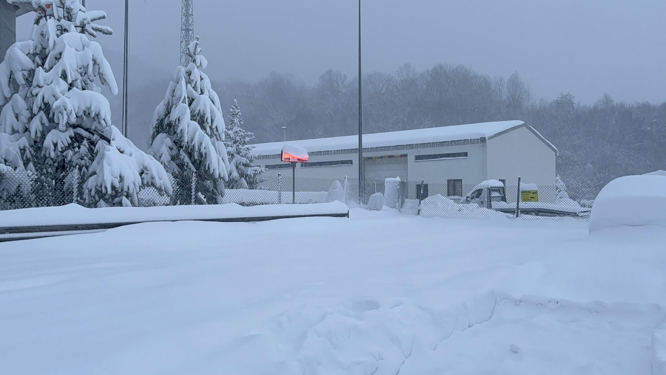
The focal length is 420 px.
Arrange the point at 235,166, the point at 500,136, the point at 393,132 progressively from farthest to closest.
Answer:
the point at 393,132 > the point at 500,136 > the point at 235,166

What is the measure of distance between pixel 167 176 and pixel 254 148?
3040 centimetres

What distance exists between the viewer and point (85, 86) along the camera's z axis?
973 cm

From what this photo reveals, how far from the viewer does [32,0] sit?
9.51m

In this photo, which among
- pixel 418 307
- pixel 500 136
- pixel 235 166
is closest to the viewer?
pixel 418 307

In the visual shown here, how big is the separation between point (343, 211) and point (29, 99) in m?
8.12

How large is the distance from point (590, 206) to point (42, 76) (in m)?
25.9

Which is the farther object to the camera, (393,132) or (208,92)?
(393,132)

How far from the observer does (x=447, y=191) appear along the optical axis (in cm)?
2881

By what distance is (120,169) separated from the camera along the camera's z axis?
913 cm

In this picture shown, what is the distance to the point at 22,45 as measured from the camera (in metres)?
9.34

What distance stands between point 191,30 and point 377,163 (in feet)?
65.0

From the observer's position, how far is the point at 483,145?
90.5 ft

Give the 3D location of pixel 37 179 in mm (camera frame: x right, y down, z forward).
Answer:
(-6423, -175, 9062)

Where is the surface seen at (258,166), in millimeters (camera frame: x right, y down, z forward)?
(-4878, -1370, 27297)

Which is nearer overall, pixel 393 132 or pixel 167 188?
pixel 167 188

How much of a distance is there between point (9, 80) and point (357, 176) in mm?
25150

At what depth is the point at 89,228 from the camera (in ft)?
24.1

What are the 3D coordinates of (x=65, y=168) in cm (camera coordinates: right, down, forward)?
(-616, -43, 959)

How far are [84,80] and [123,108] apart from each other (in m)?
11.7

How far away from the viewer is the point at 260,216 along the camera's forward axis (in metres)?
9.90

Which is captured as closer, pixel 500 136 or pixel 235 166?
pixel 235 166

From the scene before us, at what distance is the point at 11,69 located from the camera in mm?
9203
